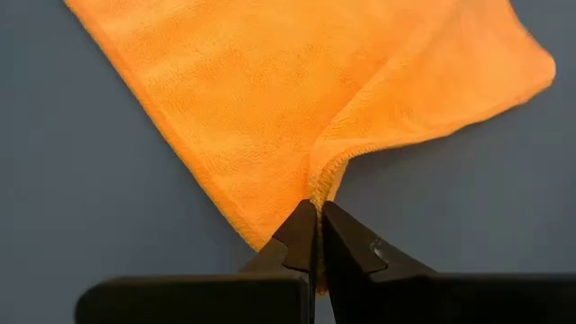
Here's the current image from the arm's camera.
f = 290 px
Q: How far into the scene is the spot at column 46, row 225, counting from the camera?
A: The spot at column 46, row 225 is at a depth of 5.5 inches.
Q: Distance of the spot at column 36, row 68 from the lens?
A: Relative to the camera, the spot at column 36, row 68 sits at a depth of 5.9 inches.
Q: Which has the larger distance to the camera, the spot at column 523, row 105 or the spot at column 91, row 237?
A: Out of the spot at column 523, row 105 and the spot at column 91, row 237, the one further from the camera is the spot at column 523, row 105.
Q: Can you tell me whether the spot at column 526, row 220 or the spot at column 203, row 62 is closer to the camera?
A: Of the two, the spot at column 526, row 220 and the spot at column 203, row 62, the one nearest the camera is the spot at column 203, row 62.
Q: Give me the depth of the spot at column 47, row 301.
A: The range from the camera to the spot at column 47, row 301 is 5.2 inches.
